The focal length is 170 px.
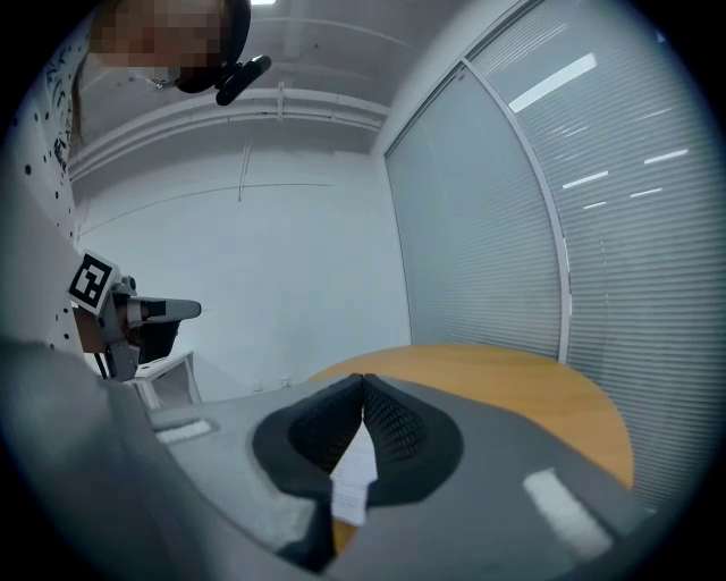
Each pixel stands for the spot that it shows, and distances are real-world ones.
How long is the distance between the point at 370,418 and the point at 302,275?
57.49 inches

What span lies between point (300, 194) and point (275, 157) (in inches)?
22.04

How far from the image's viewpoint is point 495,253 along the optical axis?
71.7 cm

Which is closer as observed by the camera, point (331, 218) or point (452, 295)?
point (452, 295)

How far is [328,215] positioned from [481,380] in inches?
65.12

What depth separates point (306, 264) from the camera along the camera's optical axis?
145.6cm

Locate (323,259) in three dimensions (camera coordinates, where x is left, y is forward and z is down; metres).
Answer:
(0.360, 1.506, -0.270)

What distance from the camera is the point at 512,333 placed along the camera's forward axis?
65.6 cm

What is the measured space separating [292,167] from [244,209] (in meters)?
0.644

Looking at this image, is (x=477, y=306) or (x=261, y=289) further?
(x=261, y=289)

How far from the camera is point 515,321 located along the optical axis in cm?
64.1

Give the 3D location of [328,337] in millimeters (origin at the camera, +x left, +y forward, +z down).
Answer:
(315, 1473, 431)

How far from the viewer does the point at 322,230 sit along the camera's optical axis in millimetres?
1520

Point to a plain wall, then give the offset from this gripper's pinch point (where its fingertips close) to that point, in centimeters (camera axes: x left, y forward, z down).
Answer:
(284, 250), offset (69.0, 129.4, -39.5)

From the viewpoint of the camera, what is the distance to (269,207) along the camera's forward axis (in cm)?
137.1

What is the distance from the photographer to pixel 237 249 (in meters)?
1.269

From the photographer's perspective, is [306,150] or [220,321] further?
[306,150]

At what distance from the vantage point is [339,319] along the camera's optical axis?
1517 millimetres
